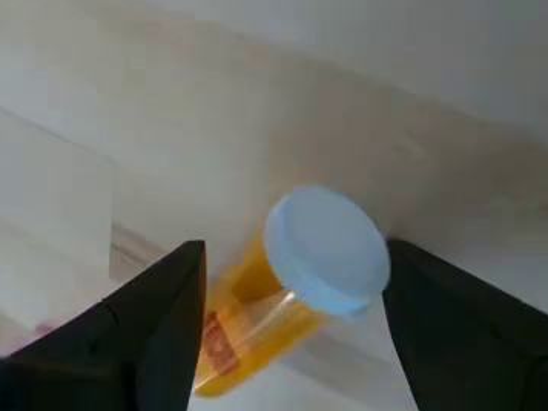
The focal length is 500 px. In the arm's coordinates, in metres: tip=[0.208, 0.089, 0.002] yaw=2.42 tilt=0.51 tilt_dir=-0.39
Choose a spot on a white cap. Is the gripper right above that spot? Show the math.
White cap: at (324, 252)
Going straight down, the gripper lands at: (312, 243)
Error right in the picture ≈ 0.008 m
Error up in the picture ≈ 0.011 m
Picture right, in the arm's axes = (cos(yaw), sin(yaw)) = (cos(2.42), sin(2.42)) = (-0.751, 0.661)
Picture up, in the arm's axes = (-sin(yaw), cos(yaw)) = (-0.661, -0.751)
Move = error right * picture right + error up * picture up = 0.008 * (-0.751, 0.661) + 0.011 * (-0.661, -0.751) = (-0.013, -0.003) m
Target = tip + move = (0.208, 0.089) + (-0.013, -0.003) = (0.195, 0.086) m
Length of the move = sqrt((-0.013)^2 + (-0.003)^2) = 0.013 m
Lined up (within 0.02 m)? 0.013 < 0.02, so yes
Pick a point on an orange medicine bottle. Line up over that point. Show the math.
Orange medicine bottle: at (267, 304)
Going straight down, the gripper lands at: (312, 243)
Error right in the picture ≈ -0.005 m
Error up in the picture ≈ -0.011 m
Picture right, in the arm's axes = (cos(yaw), sin(yaw)) = (cos(2.42), sin(2.42)) = (-0.751, 0.661)
Picture up, in the arm's axes = (-sin(yaw), cos(yaw)) = (-0.661, -0.751)
Move = error right * picture right + error up * picture up = -0.005 * (-0.751, 0.661) + (-0.011) * (-0.661, -0.751) = (0.011, 0.005) m
Target = tip + move = (0.208, 0.089) + (0.011, 0.005) = (0.219, 0.094) m
Length of the move = sqrt(0.011^2 + 0.005^2) = 0.012 m
Already lined up (within 0.02 m)? 0.012 < 0.02, so yes
